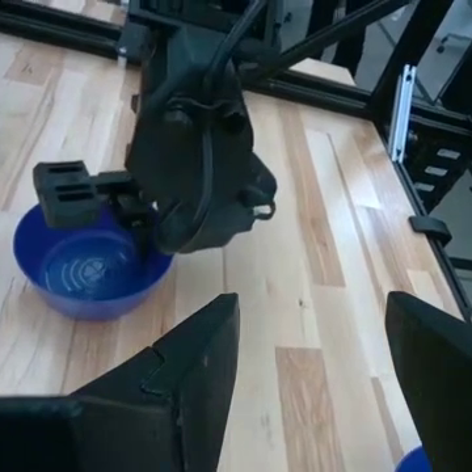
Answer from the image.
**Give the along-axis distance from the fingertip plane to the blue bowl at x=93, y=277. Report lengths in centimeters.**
24.1 centimeters.

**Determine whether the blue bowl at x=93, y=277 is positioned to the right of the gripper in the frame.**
No.

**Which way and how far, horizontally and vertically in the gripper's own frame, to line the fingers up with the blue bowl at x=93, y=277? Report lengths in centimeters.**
17.3 centimeters left / 10.2 centimeters down.

